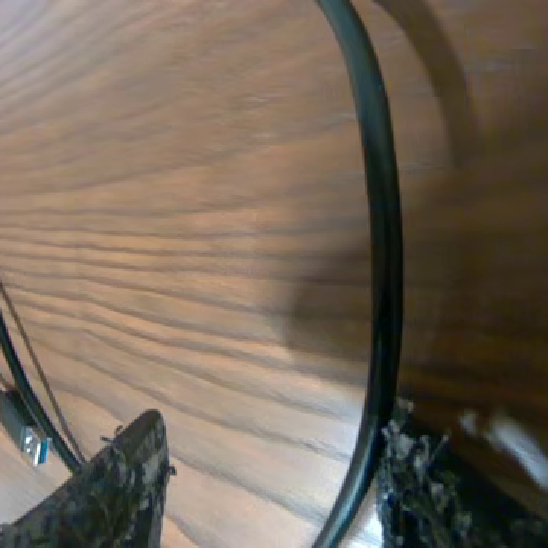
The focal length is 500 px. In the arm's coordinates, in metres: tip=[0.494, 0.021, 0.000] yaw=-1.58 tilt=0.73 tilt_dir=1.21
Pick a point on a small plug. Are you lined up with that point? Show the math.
Small plug: at (14, 416)
Going straight down, the gripper lands at: (308, 423)
Offset right in the image: about -0.164 m
Offset up in the image: about -0.057 m
Image right, in the arm's axes = (cos(yaw), sin(yaw)) = (cos(-1.58), sin(-1.58)) = (-0.009, -1.000)
Image up, in the arm's axes = (-sin(yaw), cos(yaw)) = (1.000, -0.009)
Move = offset right * image right + offset up * image up = -0.164 * (-0.009, -1.000) + (-0.057) * (1.000, -0.009) = (-0.056, 0.165) m
Goal = tip + move = (0.494, 0.021) + (-0.056, 0.165) = (0.438, 0.186) m
Length of the move = sqrt((-0.056)^2 + 0.165^2) = 0.174 m
Lined up (within 0.02 m)? 0.174 >= 0.02, so no
